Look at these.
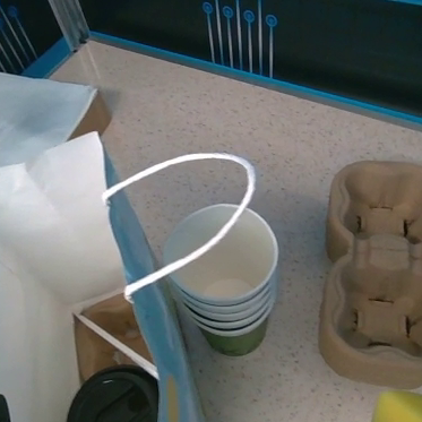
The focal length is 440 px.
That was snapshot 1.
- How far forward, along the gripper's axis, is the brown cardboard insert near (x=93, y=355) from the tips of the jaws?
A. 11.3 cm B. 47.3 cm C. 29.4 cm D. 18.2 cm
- C
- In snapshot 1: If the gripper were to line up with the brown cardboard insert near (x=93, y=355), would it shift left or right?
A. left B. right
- A
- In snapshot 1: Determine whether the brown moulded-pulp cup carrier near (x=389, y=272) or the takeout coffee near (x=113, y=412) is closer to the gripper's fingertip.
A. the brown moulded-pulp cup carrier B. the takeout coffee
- B
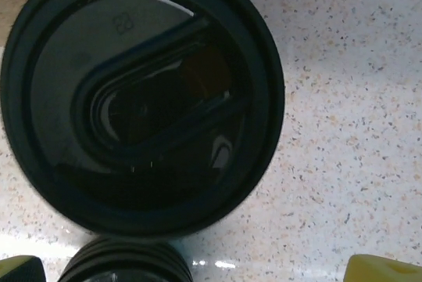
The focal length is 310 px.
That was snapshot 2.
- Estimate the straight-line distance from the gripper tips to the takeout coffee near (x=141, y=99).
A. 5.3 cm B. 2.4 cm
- A
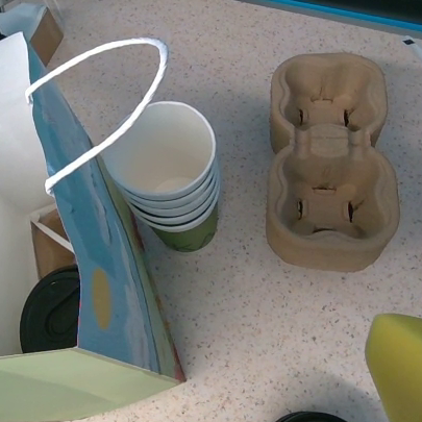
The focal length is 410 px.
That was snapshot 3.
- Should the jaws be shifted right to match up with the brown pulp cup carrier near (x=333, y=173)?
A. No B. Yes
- B
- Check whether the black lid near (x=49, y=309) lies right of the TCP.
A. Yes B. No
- B
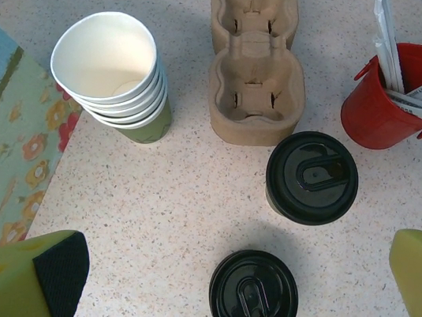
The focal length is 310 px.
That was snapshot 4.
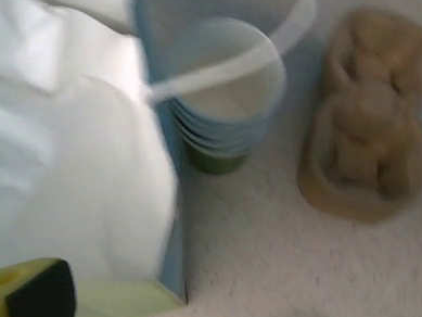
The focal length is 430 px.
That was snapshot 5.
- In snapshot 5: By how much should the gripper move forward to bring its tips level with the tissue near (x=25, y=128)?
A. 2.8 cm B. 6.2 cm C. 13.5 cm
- C
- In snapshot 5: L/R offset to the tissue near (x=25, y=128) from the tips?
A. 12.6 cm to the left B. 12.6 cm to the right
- A
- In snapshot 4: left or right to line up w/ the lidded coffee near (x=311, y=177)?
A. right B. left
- A
